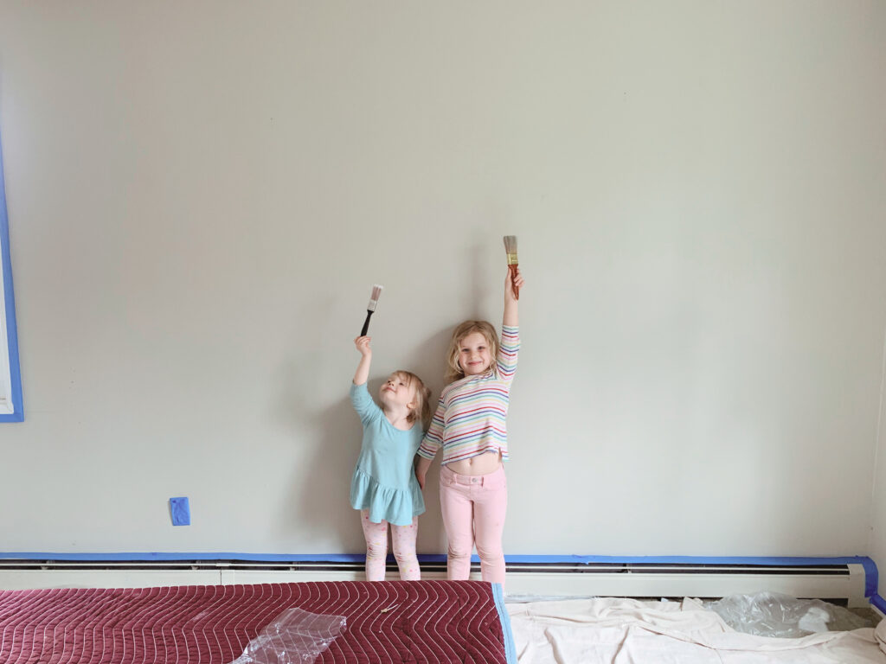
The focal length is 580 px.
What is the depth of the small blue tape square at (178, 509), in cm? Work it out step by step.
Edges: (179, 496), (179, 526)
Physical size: about 10.6 cm
Size in the image = 526 - 496 = 30 px
Distance = focal length * physical size / size in the image = 580 * 10.6 / 30 = 204.9 cm
